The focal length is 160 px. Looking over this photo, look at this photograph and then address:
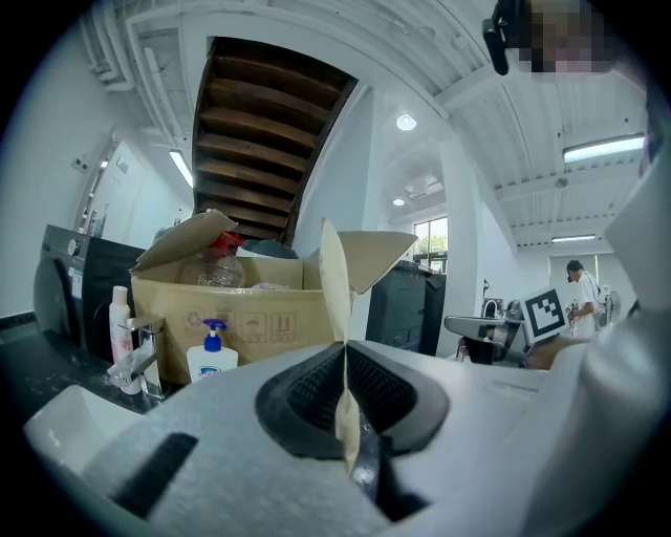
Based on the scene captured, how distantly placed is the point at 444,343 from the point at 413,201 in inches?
243.71

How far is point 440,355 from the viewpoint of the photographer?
100.2 centimetres

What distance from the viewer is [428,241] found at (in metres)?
5.93

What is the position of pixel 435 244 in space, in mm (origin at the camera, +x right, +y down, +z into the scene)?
(3756, -862, 5632)

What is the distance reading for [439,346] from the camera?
1.03 meters

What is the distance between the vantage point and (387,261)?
42.3 cm

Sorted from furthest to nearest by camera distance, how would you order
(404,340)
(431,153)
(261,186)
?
(431,153) > (261,186) > (404,340)

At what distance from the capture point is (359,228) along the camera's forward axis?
73.0 cm

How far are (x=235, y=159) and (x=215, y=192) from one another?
0.45 m

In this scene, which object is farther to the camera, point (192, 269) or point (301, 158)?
point (301, 158)

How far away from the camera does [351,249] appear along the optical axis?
61.3 cm

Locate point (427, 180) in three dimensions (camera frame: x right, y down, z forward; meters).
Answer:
(3.112, -3.067, 4.817)

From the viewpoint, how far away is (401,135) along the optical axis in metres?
3.48

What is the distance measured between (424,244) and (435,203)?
1.73 metres

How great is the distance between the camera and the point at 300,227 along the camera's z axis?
6.619 ft

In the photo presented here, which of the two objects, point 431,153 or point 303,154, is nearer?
point 303,154

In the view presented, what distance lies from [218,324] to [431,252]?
6754 mm
